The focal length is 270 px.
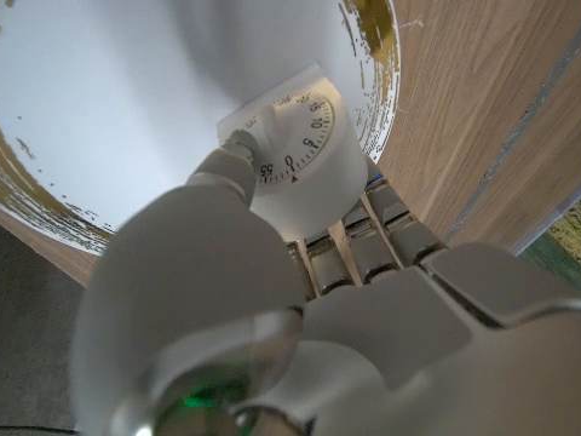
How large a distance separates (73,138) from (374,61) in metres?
0.185

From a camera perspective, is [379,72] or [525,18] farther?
[525,18]

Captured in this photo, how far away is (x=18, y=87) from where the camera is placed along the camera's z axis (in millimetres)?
151

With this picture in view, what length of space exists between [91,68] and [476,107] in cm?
29.0

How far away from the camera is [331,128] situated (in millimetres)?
123

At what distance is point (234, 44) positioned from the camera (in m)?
0.151

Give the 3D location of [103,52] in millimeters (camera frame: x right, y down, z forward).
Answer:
(-92, -75, 146)

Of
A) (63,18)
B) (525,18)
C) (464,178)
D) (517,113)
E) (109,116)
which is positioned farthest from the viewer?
(464,178)

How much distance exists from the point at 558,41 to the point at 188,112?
301 millimetres

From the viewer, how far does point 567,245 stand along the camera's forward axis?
47.4 centimetres

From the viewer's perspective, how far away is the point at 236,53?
155 millimetres

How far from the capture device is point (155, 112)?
0.172 meters

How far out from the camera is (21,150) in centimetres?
17.2

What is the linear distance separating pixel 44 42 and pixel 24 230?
0.452 ft

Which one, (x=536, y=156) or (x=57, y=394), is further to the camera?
(x=57, y=394)

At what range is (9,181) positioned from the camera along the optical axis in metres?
0.183

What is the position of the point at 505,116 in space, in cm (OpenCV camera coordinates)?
(22.1, -9.5, 26.0)

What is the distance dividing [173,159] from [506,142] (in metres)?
0.344

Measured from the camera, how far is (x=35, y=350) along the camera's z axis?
2.739 feet

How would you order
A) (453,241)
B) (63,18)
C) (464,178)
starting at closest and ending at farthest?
(63,18), (464,178), (453,241)

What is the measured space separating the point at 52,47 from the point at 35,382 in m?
1.008

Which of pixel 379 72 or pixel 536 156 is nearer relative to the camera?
pixel 379 72

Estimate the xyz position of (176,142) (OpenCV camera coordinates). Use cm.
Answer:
(-7.4, -4.6, 18.8)
